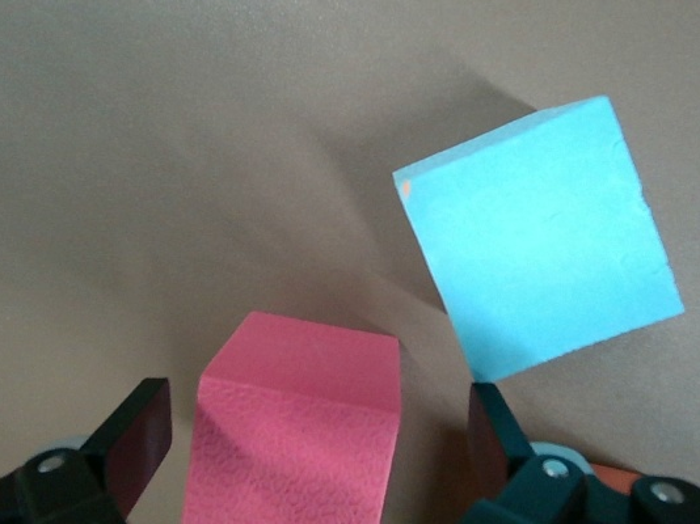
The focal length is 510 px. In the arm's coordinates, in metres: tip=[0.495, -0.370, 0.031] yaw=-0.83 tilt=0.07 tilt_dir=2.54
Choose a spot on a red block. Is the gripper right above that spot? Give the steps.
Red block: pixel (303, 421)
Spot straight below the gripper: (320, 407)
Offset right in the picture: about -0.001 m
Offset up in the picture: about 0.009 m (measured parallel to the ground, though from here the point appears below the landing spot)
Picture right, in the arm's axes = (cos(yaw), sin(yaw)) = (cos(-0.83), sin(-0.83)) = (0.675, -0.738)
Picture up, in the arm's axes = (-sin(yaw), cos(yaw)) = (0.738, 0.675)
Move = offset right * picture right + offset up * picture up = -0.001 * (0.675, -0.738) + 0.009 * (0.738, 0.675) = (0.006, 0.007) m
Target = tip + move = (0.495, -0.370) + (0.006, 0.007) = (0.501, -0.363) m
Length of the move = sqrt(0.006^2 + 0.007^2) = 0.009 m
Lined up (within 0.02 m)? 0.009 < 0.02, so yes
